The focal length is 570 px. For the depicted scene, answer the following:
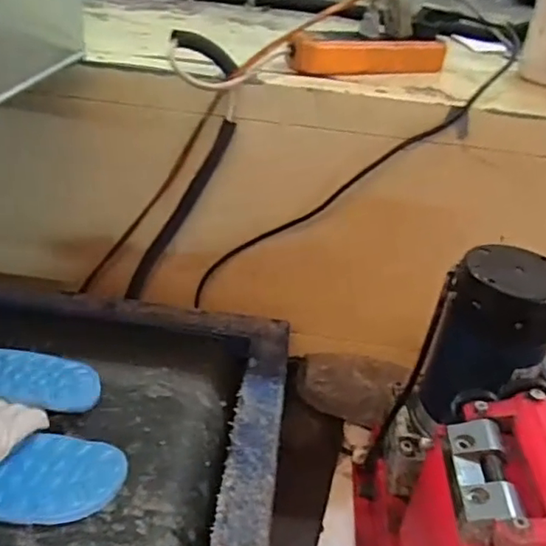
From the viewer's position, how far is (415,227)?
0.611 metres

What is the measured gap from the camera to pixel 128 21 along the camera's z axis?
0.730 m

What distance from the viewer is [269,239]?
65.4 cm

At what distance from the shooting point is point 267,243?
65.7 cm

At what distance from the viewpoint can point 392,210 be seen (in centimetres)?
60.7

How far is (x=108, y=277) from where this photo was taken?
2.232ft

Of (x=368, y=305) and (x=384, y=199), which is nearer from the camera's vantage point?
(x=384, y=199)

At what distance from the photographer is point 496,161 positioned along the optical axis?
0.570m

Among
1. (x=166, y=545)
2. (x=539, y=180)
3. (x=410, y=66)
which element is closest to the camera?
(x=166, y=545)

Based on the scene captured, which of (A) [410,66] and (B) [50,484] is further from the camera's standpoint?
(A) [410,66]

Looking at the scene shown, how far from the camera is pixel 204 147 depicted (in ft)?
1.905

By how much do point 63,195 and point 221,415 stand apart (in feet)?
1.025

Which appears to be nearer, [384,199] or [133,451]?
[133,451]

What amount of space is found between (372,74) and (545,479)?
1.485 feet

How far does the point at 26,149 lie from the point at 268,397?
380 mm

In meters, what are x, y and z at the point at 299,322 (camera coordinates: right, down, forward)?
(0.033, 0.061, 0.701)

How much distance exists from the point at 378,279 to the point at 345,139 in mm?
171

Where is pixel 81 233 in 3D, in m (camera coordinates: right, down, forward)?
(-0.227, -0.047, 0.675)

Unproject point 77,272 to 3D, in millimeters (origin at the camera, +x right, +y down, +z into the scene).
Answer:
(-235, 0, 688)

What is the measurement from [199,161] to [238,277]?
0.510 ft

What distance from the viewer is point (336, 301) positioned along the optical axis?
681 mm

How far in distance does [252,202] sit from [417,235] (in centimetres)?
18.1

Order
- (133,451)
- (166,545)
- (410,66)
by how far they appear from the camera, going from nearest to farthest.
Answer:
(166,545) → (133,451) → (410,66)
